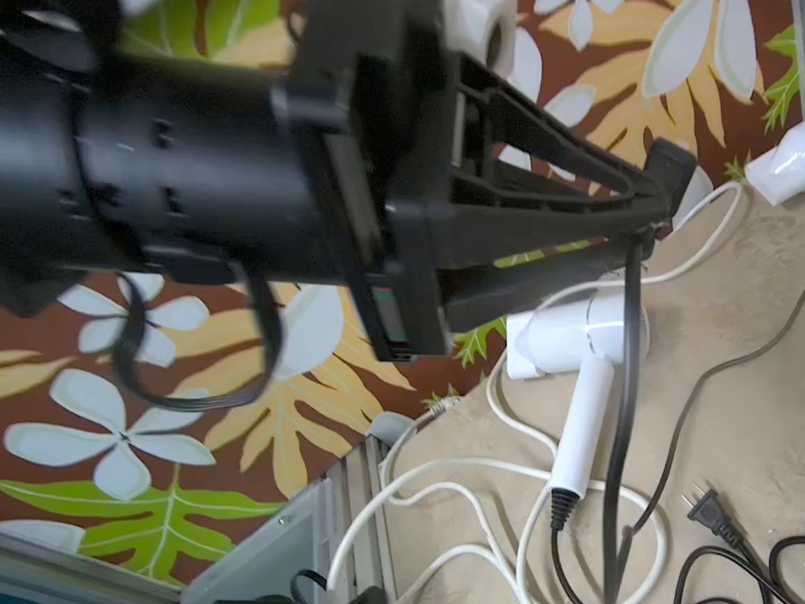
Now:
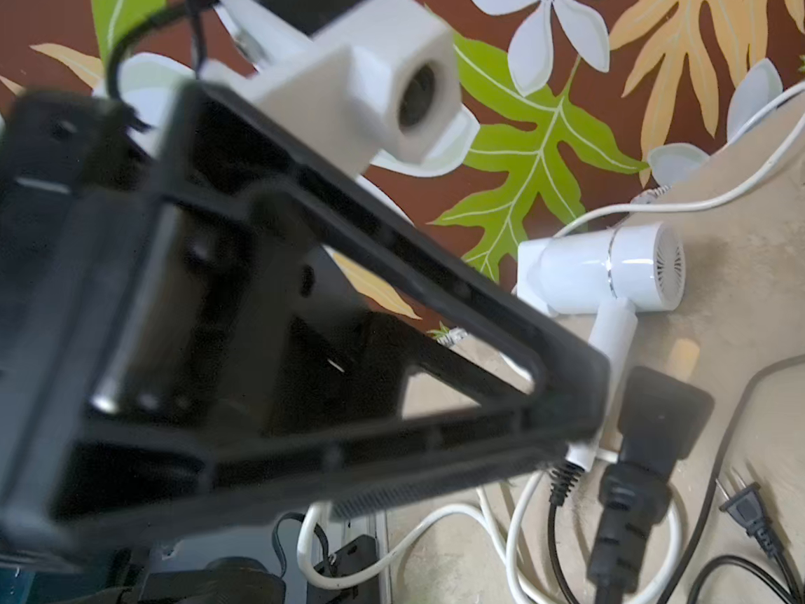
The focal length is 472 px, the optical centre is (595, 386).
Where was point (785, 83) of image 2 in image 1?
[714, 184]
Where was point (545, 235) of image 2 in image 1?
[529, 309]
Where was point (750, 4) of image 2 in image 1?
[681, 128]
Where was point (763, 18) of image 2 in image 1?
[692, 138]
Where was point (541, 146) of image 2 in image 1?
hidden
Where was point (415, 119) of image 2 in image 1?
moved
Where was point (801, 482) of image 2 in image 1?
[758, 484]
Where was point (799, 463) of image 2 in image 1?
[755, 470]
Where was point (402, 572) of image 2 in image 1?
out of view
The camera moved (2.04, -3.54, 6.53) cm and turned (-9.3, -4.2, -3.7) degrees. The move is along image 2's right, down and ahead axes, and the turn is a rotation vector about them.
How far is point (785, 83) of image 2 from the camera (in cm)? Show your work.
Same point in image 1: (714, 184)
Lens distortion: small, but non-square pixels can throw off triangulation
Depth ≈ 52.5 cm
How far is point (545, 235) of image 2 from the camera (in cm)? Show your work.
Same point in image 1: (529, 309)
Lens distortion: small, but non-square pixels can throw off triangulation
Depth ≈ 53.7 cm
